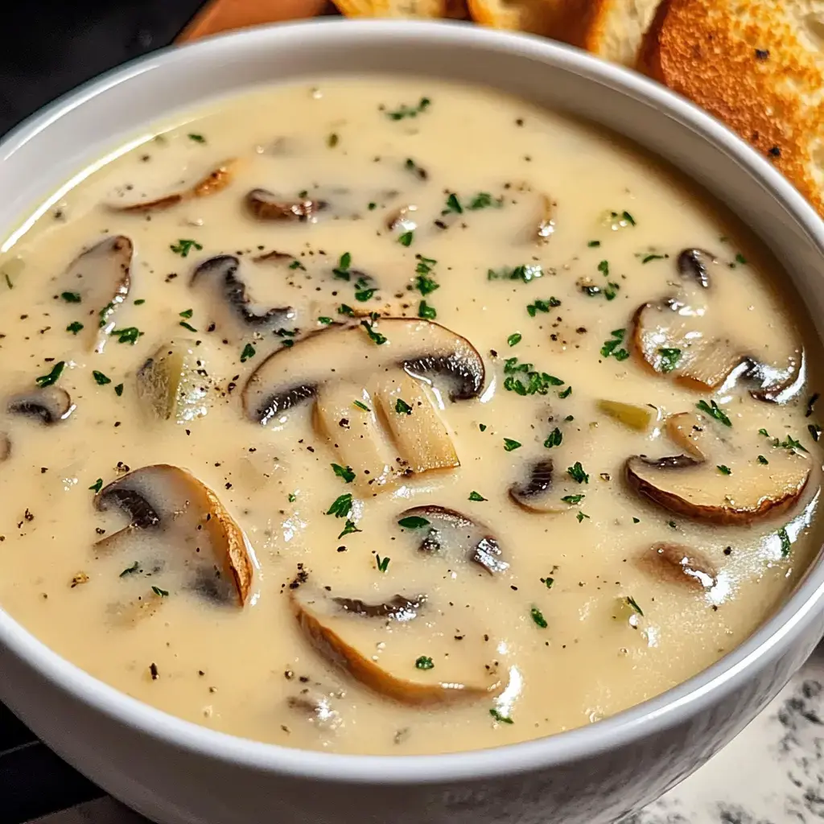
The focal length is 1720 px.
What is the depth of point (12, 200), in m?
0.351
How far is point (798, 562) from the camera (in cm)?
29.9
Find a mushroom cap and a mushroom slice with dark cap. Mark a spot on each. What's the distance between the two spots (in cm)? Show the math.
Mushroom cap: pixel (364, 363), depth ≈ 32.3 cm
Mushroom slice with dark cap: pixel (372, 392), depth ≈ 31.9 cm
Difference in the image plane ≈ 0.6 cm
Depth difference = 32.3 − 31.9 = 0.4 cm
Straight-line distance = √(difference in the image plane² + depth difference²) = √(0.6² + 0.4²) = 0.7 cm
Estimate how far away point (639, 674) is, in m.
0.284
